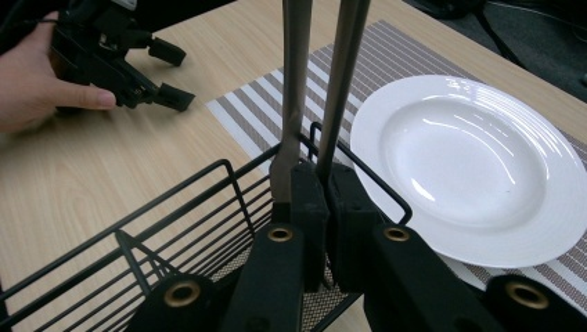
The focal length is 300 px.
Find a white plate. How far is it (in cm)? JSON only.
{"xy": [482, 166], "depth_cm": 30.1}
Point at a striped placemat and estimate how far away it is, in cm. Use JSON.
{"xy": [396, 58], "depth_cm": 40.4}
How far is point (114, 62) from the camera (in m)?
0.286
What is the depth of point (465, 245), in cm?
23.4
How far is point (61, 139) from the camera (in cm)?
32.4
